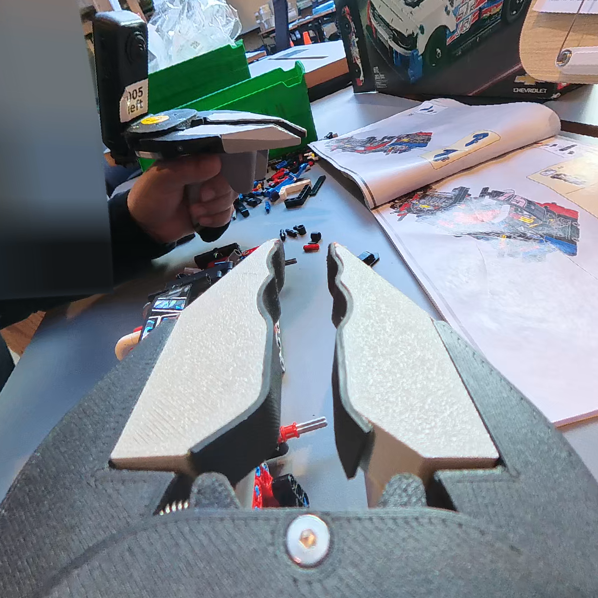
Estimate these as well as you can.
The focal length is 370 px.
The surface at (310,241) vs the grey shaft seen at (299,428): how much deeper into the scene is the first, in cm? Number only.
17.4

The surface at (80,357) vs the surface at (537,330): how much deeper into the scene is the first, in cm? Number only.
14.2

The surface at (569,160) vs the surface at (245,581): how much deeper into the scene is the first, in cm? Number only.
25.4

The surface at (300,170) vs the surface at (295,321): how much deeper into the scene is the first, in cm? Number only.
22.0

